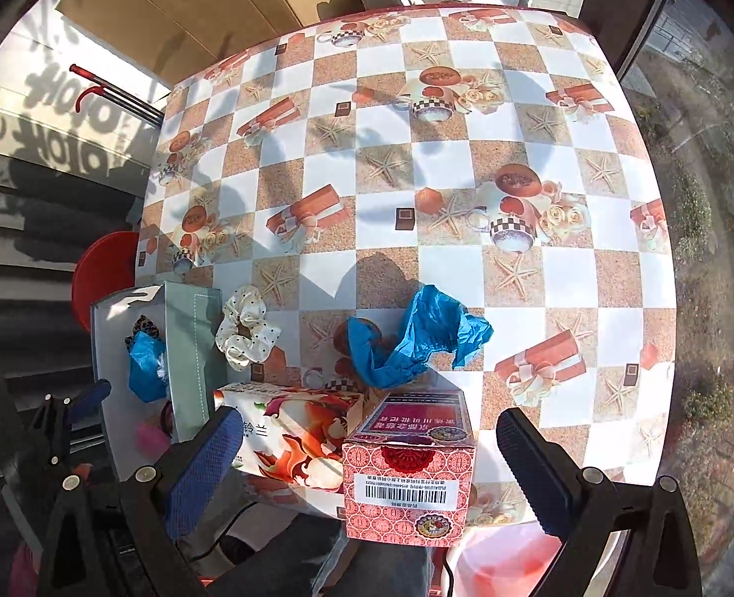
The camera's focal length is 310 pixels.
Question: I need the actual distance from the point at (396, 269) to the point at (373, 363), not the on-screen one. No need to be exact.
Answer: ~100 mm.

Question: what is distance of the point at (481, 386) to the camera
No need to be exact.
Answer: ~286 mm.

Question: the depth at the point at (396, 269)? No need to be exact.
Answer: ~315 mm.

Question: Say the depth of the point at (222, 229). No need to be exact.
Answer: ~373 mm.

